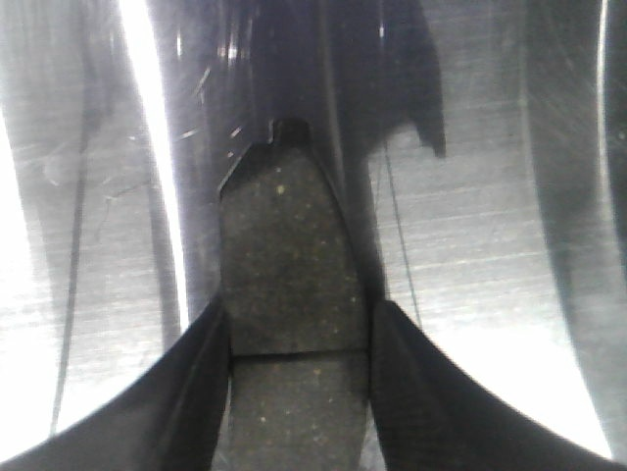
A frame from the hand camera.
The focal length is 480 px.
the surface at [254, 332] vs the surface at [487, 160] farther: The surface at [487, 160].
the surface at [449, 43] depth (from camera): 13 cm.
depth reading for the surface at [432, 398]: 8 cm.
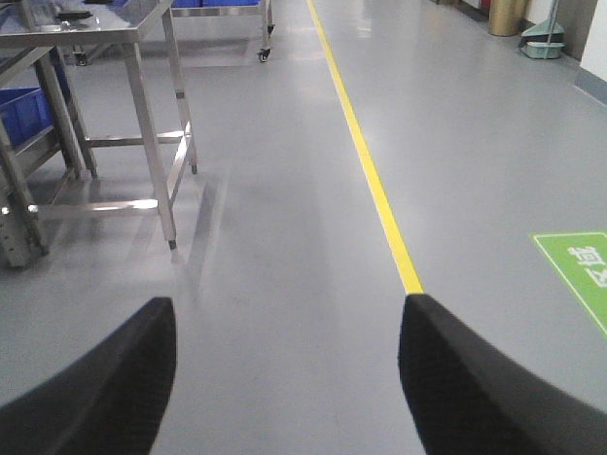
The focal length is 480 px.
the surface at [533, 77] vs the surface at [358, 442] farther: The surface at [533, 77].
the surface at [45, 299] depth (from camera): 156 cm.
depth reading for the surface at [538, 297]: 153 cm.
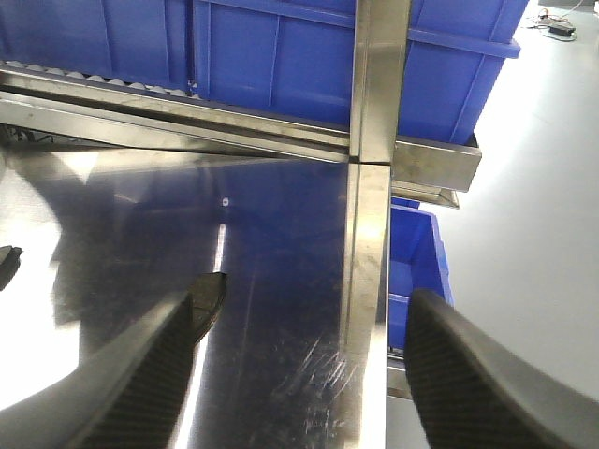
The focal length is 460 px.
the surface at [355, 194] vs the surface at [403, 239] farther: The surface at [403, 239].
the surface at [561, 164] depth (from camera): 232 cm.
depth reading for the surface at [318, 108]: 70 cm.
